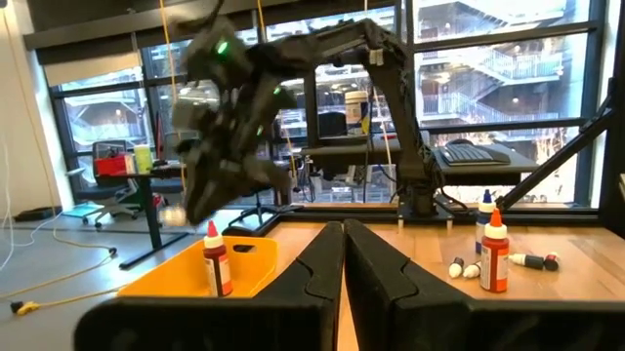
### What left/right and up/down correction puts the yellow bin at pixel (177,279) dead ahead of the jaws?
[A] right: 8 inches, down: 9 inches [B] left: 8 inches, down: 9 inches [C] left: 8 inches, up: 9 inches [D] right: 8 inches, up: 9 inches
[B]

### What left/right and up/down correction puts the red bottle at pixel (495,244) dead ahead of the jaws?
[A] left: 9 inches, down: 7 inches [B] right: 9 inches, up: 7 inches [C] right: 9 inches, down: 7 inches [D] left: 9 inches, up: 7 inches
[C]

### What left/right and up/down correction puts the red-capped bottle at pixel (216,254) dead ahead of the jaws?
[A] right: 6 inches, up: 9 inches [B] left: 6 inches, down: 9 inches [C] left: 6 inches, up: 9 inches [D] right: 6 inches, down: 9 inches
[B]

### Along the approach direction, how far is the red-capped bottle at pixel (216,254) past the fingertips?
[A] 38 inches [B] 22 inches [C] 12 inches
[C]

